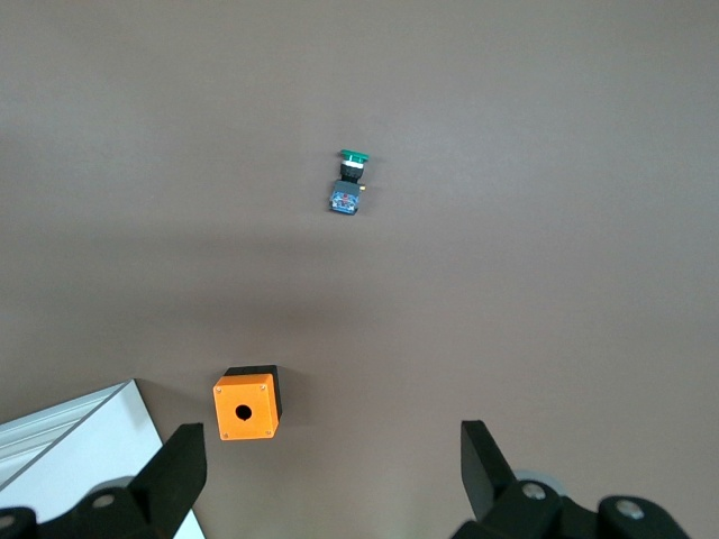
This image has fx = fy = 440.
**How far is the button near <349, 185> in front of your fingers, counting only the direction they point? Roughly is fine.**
I'd say 40 centimetres.

